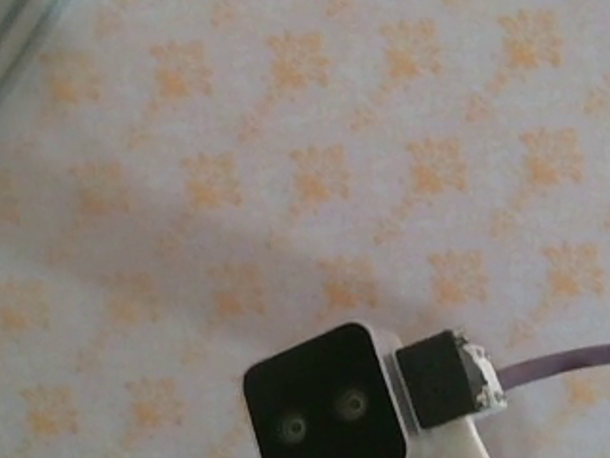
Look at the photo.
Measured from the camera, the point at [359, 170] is 62.9 centimetres away.
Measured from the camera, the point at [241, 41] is 63.6 centimetres away.
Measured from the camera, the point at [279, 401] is 19.8 centimetres away.
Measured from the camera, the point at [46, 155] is 65.5 centimetres away.
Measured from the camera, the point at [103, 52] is 64.7 centimetres away.
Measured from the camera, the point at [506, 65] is 61.3 centimetres away.
